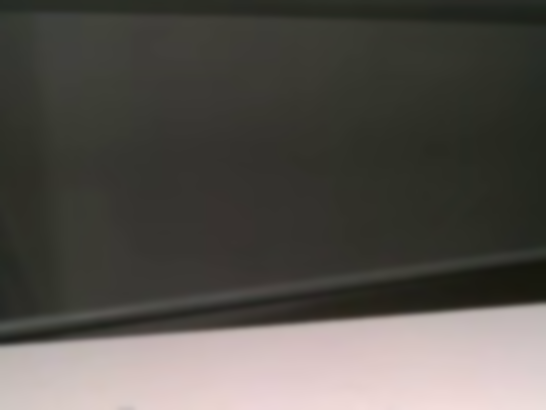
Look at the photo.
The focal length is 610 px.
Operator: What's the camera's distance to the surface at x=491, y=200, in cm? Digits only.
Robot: 111
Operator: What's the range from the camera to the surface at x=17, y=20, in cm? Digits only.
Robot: 72
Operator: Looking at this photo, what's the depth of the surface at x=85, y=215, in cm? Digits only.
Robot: 81
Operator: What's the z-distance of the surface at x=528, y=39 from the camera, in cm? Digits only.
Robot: 103
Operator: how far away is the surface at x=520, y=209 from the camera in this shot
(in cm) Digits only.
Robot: 115
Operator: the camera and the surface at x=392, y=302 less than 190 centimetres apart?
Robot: yes
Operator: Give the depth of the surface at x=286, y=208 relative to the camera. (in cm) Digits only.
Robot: 94
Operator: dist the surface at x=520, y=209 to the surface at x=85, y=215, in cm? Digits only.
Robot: 78
